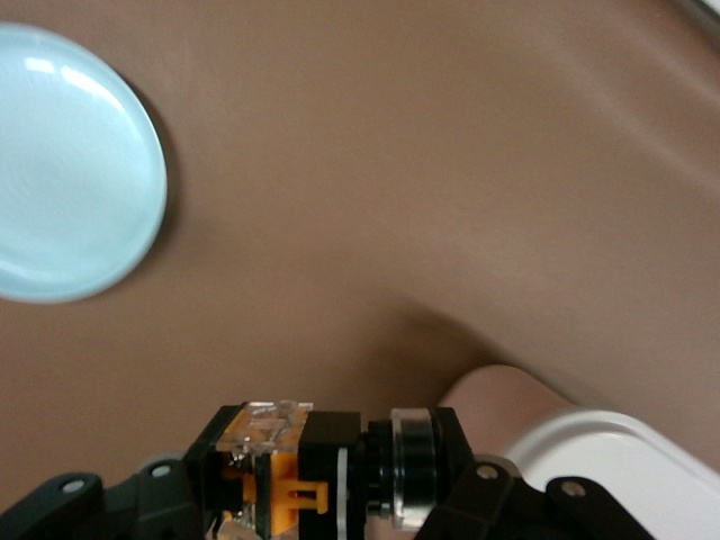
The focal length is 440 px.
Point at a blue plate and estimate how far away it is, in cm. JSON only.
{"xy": [68, 180], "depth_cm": 31.7}
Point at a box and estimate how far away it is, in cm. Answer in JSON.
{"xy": [630, 471], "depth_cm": 25.1}
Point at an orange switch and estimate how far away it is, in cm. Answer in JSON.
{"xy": [309, 476], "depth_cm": 11.8}
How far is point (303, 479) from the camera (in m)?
0.117
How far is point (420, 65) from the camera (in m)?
0.340
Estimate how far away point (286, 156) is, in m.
0.341
